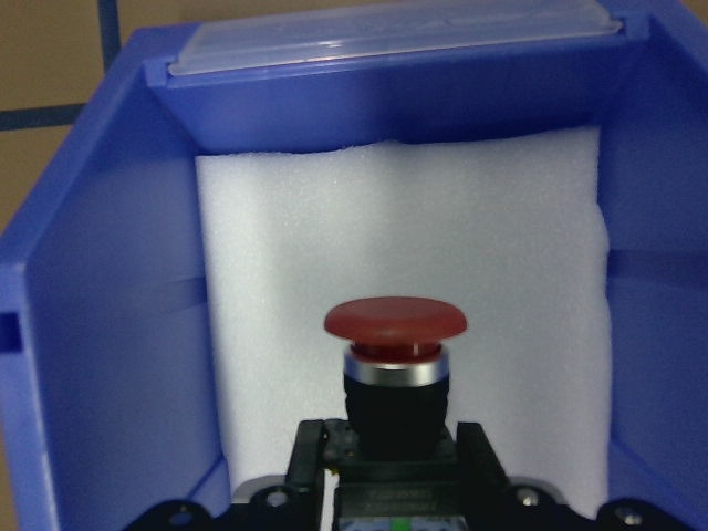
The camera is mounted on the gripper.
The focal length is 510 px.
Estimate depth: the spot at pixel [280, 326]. The depth is 0.226 meters.
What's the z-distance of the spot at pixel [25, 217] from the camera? Somewhere near 0.132 meters.
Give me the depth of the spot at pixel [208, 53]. 0.184 meters or so.
